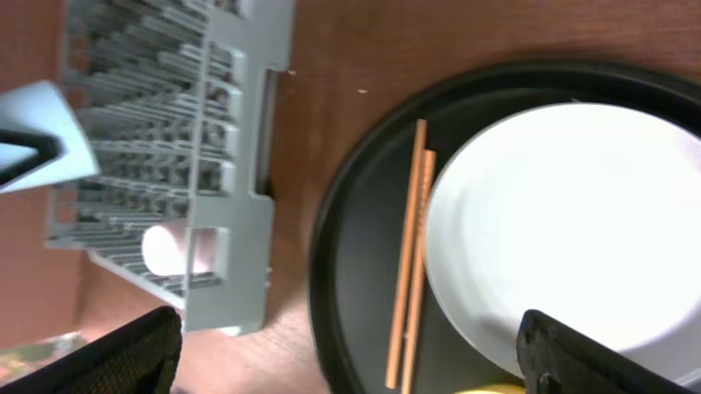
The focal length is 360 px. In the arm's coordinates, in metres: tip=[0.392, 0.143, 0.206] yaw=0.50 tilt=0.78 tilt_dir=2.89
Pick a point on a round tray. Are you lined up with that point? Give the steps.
Round tray: pixel (493, 92)
Spot straight below the gripper: (514, 261)
Error right in the image ~ -0.010 m
Error up in the image ~ 0.130 m
Image right, in the arm's axes = (cos(yaw), sin(yaw)) = (cos(0.50), sin(0.50)) = (0.878, 0.479)
Image up, in the arm's axes = (-sin(yaw), cos(yaw)) = (-0.479, 0.878)
Move = error right * image right + error up * image up = -0.010 * (0.878, 0.479) + 0.130 * (-0.479, 0.878) = (-0.071, 0.109) m
Target = tip + move = (0.392, 0.143) + (-0.071, 0.109) = (0.321, 0.252) m
Distance to move = sqrt((-0.071)**2 + 0.109**2) = 0.130 m
Lined up (within 0.02 m)? 0.130 >= 0.02, so no
